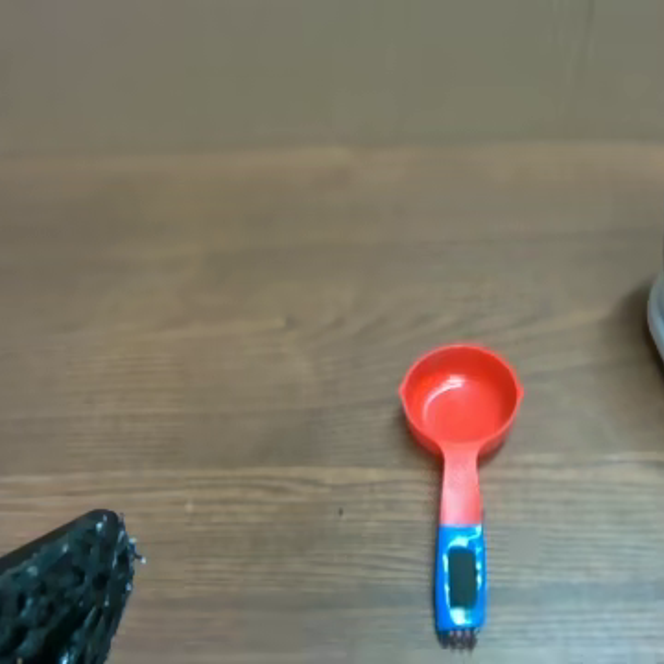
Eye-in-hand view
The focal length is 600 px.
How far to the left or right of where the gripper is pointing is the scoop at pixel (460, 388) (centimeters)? Right 2.2 cm.
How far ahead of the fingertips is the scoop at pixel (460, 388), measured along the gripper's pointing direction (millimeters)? 230 mm.
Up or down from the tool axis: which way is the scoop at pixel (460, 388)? Down.
